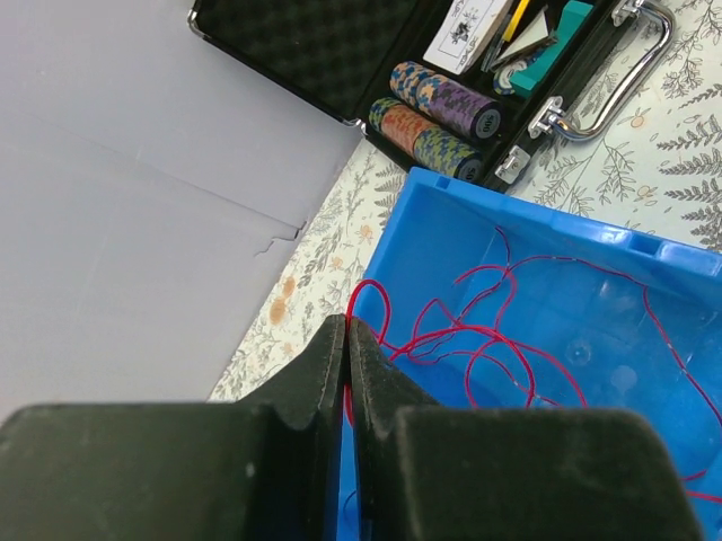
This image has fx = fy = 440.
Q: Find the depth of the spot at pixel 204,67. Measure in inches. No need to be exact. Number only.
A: 19
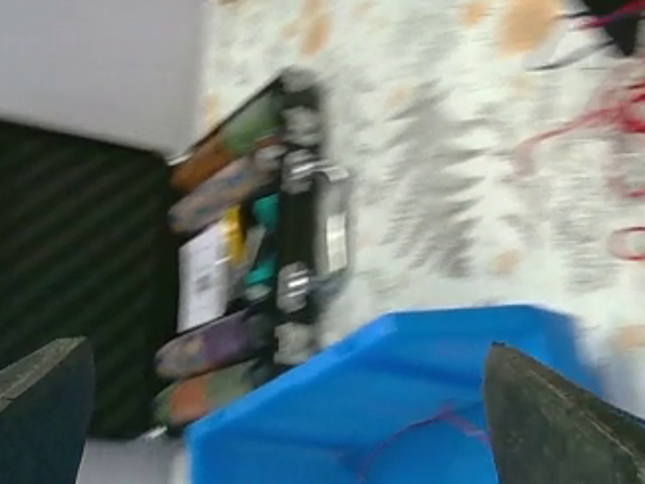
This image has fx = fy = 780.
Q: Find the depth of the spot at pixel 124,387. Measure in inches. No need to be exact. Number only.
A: 29
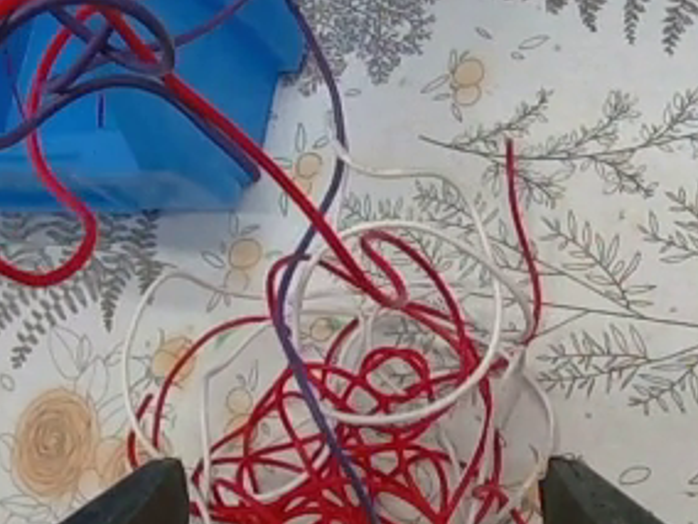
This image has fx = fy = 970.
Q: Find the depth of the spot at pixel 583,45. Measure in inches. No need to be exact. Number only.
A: 12
